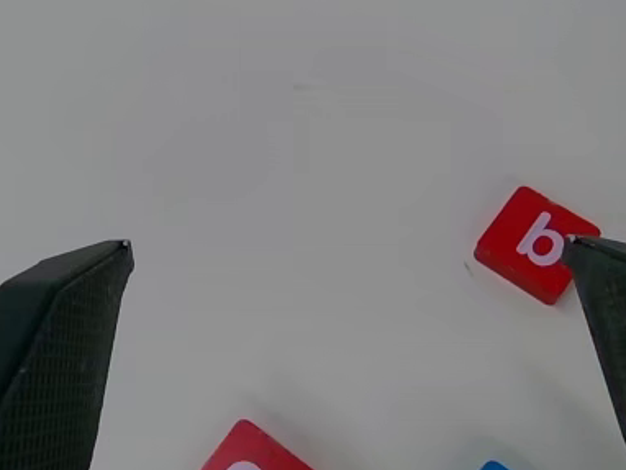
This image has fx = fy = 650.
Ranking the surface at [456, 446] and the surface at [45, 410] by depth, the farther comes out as the surface at [456, 446].
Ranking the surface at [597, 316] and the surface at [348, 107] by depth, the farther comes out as the surface at [348, 107].
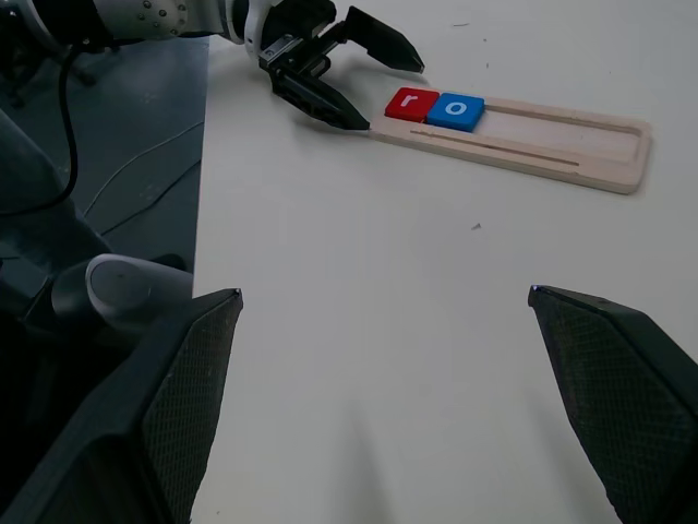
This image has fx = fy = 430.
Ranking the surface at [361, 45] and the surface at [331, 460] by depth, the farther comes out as the surface at [361, 45].
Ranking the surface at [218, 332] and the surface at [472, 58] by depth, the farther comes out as the surface at [472, 58].
